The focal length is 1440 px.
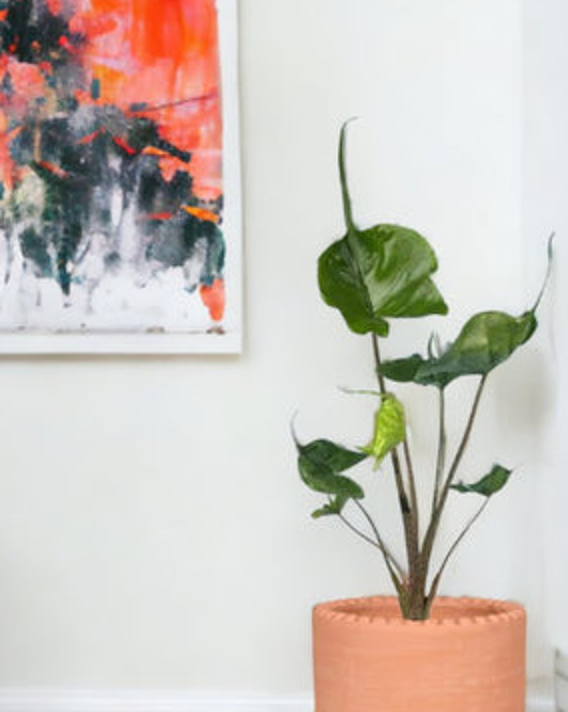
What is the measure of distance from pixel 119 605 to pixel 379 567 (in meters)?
0.40

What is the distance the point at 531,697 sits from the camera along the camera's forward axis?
2.15 meters

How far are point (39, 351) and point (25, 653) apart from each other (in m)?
0.46

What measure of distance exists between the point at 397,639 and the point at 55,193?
83cm

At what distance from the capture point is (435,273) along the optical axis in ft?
6.71

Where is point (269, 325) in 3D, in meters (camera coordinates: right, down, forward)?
(-0.02, -0.05, 2.17)

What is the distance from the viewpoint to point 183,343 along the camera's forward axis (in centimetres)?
214

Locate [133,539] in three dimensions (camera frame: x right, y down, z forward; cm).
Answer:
(-23, 28, 217)

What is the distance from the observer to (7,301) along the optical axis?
214 centimetres

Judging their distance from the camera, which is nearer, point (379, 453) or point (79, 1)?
point (379, 453)

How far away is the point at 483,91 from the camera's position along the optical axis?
7.11 ft

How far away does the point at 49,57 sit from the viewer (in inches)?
84.3

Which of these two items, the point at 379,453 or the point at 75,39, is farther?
the point at 75,39

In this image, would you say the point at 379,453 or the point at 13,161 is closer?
the point at 379,453

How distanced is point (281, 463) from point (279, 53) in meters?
0.62

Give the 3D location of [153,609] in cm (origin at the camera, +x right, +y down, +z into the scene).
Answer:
(-20, 38, 217)

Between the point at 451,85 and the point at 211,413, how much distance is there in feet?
2.01

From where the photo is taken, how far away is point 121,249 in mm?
2137

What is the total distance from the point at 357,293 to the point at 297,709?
66 cm

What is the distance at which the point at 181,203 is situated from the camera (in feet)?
7.00

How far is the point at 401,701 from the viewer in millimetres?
1828
